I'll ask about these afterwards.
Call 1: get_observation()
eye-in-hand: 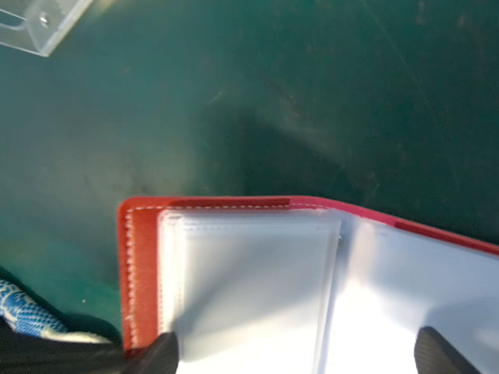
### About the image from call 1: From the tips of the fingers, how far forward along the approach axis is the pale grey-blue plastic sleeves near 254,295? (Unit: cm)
0.5 cm.

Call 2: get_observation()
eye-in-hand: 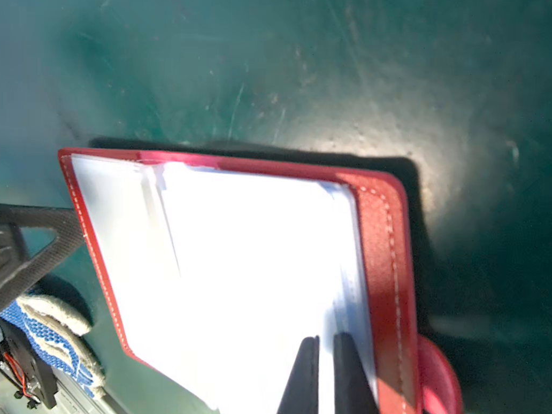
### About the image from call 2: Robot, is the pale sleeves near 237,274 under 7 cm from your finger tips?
Yes.

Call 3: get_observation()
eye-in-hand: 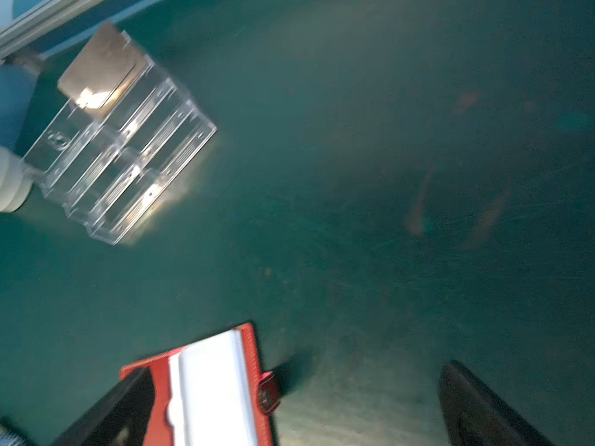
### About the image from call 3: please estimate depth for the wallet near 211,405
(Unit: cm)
25.6 cm.

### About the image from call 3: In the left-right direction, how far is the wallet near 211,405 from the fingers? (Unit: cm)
6.9 cm to the left.

